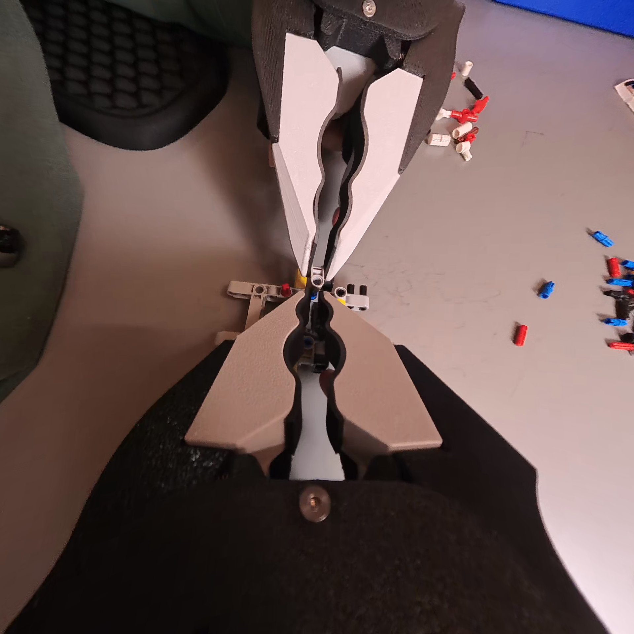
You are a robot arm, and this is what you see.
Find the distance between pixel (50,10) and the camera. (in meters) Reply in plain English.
Along the camera's viewing axis, pixel (50,10) is 0.206 meters out.

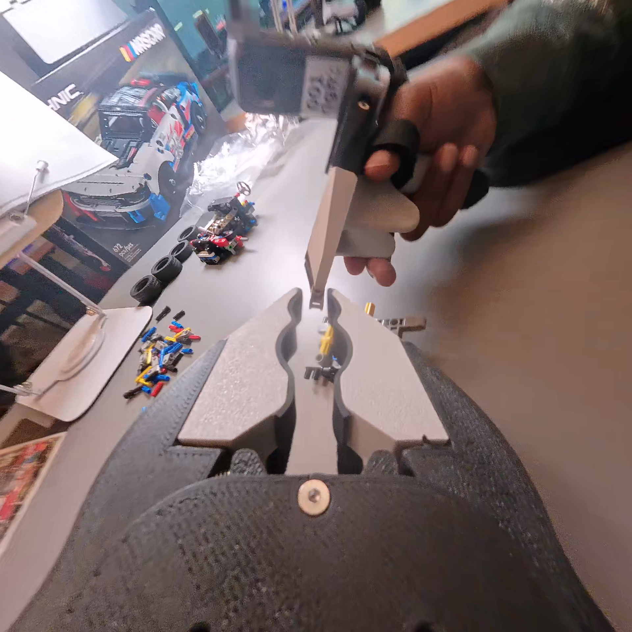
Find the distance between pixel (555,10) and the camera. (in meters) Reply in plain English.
Along the camera's viewing axis, pixel (555,10) is 0.162 meters out.

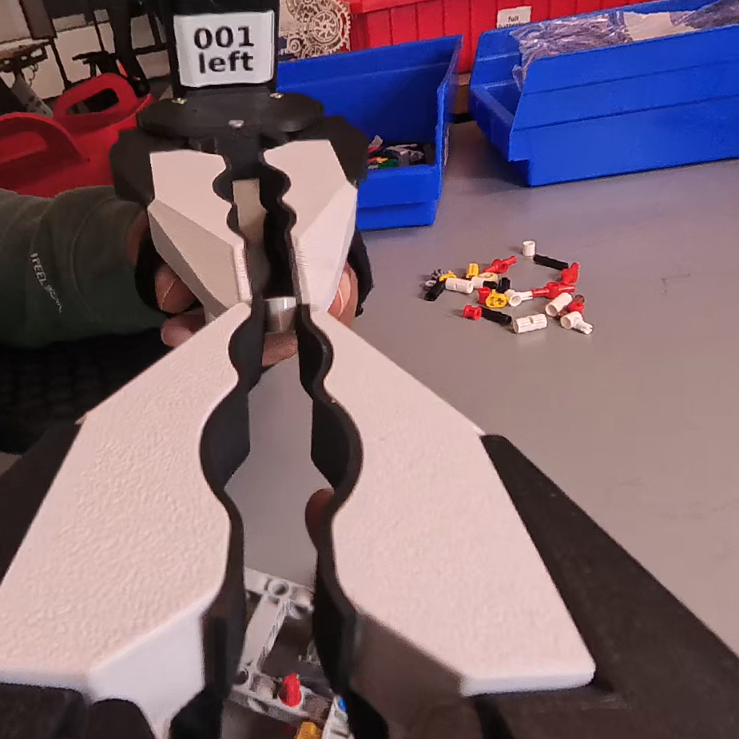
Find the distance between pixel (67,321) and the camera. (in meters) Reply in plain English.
Along the camera's viewing axis, pixel (67,321) is 0.368 meters out.

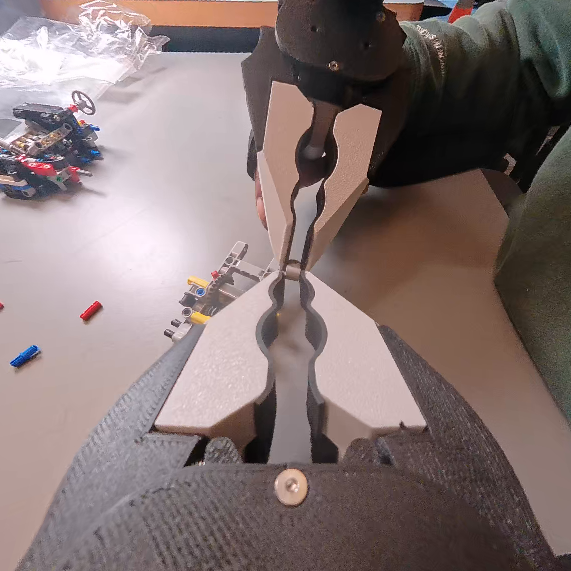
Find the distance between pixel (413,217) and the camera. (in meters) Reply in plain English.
Along the camera's viewing axis, pixel (413,217) is 0.261 meters out.

